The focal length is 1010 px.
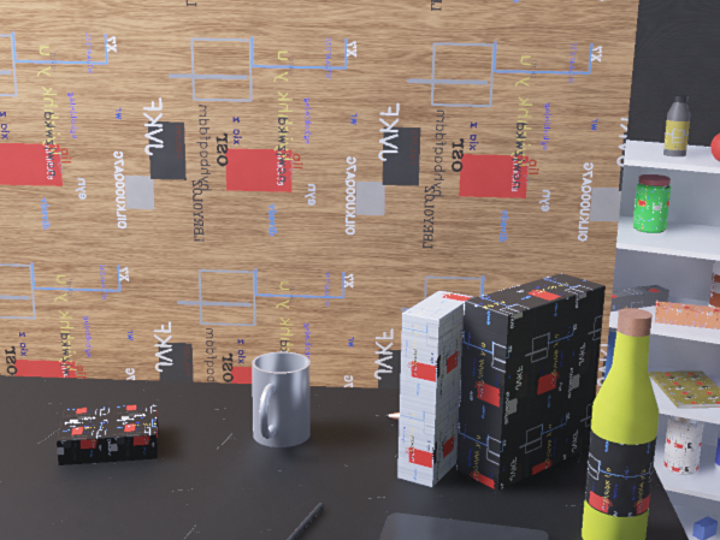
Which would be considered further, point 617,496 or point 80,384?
point 80,384

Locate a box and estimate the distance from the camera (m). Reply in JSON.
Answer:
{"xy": [527, 378], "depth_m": 1.056}

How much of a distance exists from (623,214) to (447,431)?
1.532 m

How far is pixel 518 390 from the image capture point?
41.34 inches

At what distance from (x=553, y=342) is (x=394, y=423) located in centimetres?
24.8

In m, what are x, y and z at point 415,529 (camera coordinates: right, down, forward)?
(0.054, 0.251, 0.976)

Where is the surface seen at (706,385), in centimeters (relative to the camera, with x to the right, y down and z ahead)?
(82.2, 27.5, 239.8)

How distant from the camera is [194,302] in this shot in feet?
4.835

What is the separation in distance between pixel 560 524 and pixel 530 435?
4.35 inches

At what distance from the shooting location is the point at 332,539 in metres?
0.973

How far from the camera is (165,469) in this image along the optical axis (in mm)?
1103

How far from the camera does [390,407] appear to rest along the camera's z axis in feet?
4.164

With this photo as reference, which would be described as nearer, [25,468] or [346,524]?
[346,524]

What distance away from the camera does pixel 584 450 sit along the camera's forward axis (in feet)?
3.807

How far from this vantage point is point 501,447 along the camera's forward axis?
1.054m

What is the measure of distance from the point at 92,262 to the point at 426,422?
0.637 m

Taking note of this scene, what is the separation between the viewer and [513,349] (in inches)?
40.51

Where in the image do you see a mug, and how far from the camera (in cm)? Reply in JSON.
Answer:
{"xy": [281, 399], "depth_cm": 114.1}

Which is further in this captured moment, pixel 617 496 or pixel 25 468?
pixel 25 468
